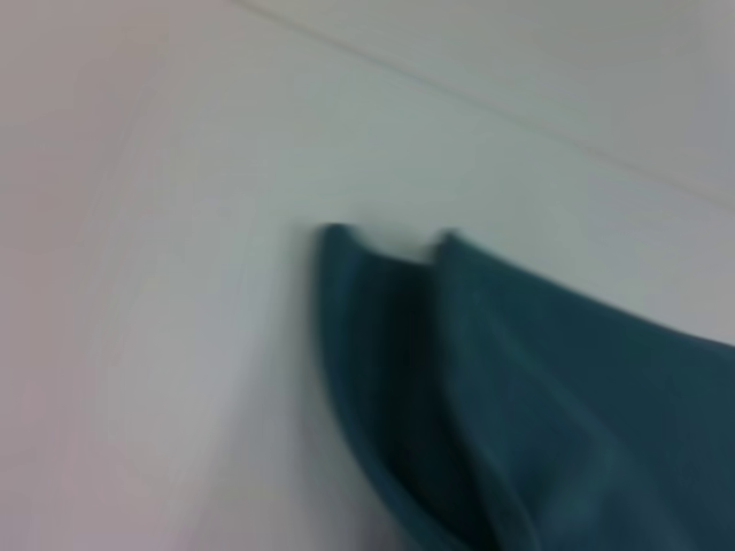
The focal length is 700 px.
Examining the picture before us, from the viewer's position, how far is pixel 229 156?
0.983 feet

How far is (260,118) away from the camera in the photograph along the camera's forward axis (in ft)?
1.041

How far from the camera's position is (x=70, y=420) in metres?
0.239

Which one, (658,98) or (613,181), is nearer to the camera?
(613,181)

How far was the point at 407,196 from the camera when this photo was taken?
33.1cm

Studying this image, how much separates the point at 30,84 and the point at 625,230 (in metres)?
0.306

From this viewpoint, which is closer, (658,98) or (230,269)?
(230,269)

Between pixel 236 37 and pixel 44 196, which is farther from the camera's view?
pixel 236 37

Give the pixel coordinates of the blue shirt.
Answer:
(505,390)

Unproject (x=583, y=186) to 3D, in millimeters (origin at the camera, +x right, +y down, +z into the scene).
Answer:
(127, -53, 399)

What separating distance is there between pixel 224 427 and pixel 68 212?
3.91 inches

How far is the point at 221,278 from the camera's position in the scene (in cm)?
27.7

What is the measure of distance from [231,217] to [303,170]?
0.147ft

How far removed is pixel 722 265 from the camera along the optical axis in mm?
426

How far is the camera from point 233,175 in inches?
11.66

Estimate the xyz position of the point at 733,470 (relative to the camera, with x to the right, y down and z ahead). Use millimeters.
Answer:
(184, 94, 348)

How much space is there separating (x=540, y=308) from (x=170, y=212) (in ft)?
0.584

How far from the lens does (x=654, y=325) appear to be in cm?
36.3
